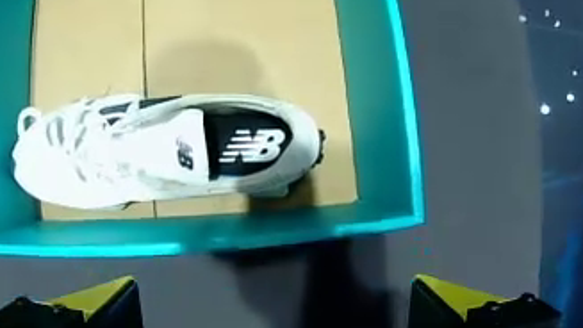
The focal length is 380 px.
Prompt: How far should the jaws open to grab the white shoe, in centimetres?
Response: roughly 8.1 centimeters

